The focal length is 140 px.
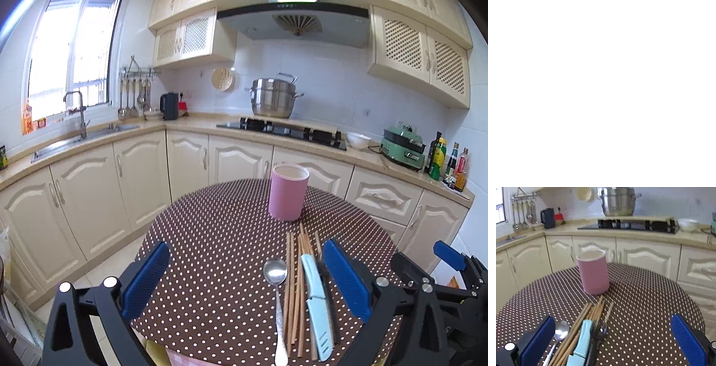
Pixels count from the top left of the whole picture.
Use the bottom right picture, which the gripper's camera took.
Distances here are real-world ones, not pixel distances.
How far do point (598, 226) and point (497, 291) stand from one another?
1.03 meters

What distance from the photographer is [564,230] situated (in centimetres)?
121.3

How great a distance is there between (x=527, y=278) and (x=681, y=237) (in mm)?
1311

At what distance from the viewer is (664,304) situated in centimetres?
34.3

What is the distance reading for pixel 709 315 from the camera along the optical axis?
2.389ft

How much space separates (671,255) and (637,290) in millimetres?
451

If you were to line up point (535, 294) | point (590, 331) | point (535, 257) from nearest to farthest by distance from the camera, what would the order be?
point (590, 331), point (535, 294), point (535, 257)

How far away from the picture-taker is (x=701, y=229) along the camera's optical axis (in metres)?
0.96

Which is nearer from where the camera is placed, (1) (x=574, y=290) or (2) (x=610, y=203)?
(1) (x=574, y=290)

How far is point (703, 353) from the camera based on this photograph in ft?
0.19

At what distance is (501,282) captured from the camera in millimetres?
1012

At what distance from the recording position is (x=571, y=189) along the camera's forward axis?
1.59 metres

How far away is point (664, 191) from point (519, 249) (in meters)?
1.40

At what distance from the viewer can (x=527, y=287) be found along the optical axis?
480 millimetres

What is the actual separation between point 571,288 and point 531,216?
1674 mm

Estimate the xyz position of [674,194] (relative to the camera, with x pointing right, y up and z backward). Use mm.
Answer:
(596, 720, -1014)

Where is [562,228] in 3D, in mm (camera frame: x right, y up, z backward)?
(-448, 495, -1388)

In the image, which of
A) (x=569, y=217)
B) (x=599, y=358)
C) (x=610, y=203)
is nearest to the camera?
(x=599, y=358)

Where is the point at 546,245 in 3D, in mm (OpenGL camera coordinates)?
(-604, 313, -1358)

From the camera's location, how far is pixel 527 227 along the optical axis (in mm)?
1621

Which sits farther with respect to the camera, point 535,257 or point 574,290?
point 535,257

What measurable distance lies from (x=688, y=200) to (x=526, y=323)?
4.469ft

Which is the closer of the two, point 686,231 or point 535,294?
point 535,294
